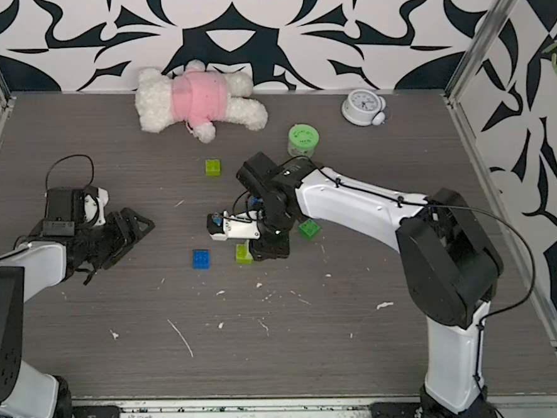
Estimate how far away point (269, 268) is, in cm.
93.3
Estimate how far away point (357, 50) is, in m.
1.186
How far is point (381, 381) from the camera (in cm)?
80.7
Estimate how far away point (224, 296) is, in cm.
90.0
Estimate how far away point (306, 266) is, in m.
0.939
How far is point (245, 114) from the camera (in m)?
1.129
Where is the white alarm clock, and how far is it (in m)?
(360, 106), 1.159 m
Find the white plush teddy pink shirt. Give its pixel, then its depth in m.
(200, 99), 1.096 m
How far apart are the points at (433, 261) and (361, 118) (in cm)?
68.0
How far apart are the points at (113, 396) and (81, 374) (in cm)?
7.0
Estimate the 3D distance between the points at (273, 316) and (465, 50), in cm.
81.2
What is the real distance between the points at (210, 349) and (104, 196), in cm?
33.7
